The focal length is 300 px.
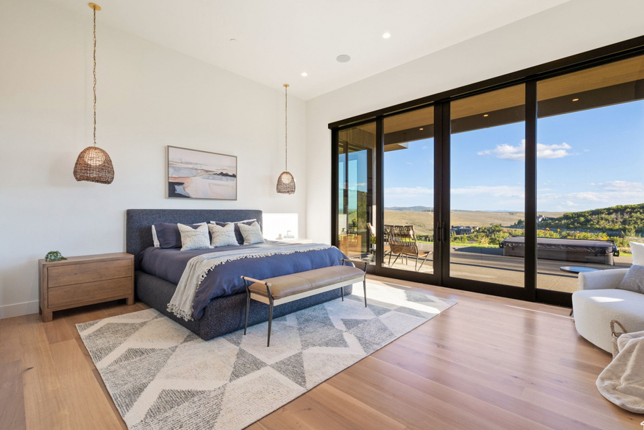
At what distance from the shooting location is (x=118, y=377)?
199 cm

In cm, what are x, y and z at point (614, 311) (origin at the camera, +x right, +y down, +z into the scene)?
(218, 71, 222)

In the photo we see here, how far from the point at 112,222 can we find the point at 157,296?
133cm

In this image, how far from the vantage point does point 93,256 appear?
3542mm

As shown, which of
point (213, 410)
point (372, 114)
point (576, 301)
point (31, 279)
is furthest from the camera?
point (372, 114)

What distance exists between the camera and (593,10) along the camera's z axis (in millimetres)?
3208

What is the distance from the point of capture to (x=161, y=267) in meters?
3.37

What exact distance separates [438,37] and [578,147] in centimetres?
223

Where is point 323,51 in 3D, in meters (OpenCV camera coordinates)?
(0.02, -2.42, 4.46)

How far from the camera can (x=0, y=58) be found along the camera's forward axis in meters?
3.11

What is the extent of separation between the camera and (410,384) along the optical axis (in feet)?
6.27

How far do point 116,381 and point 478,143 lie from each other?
15.2 ft

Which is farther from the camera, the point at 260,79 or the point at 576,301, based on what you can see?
the point at 260,79

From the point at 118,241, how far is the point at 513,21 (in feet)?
18.7

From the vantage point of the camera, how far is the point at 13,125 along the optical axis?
10.4 ft

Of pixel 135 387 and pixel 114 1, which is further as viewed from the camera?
pixel 114 1

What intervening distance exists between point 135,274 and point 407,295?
3.43 meters

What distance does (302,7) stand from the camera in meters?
3.48

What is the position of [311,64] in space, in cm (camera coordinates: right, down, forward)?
(-16, -242, 484)

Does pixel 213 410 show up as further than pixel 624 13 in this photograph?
No

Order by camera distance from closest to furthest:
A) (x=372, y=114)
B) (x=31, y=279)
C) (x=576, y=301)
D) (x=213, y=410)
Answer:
(x=213, y=410)
(x=576, y=301)
(x=31, y=279)
(x=372, y=114)

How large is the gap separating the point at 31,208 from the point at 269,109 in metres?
3.77

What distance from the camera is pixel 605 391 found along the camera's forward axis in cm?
176
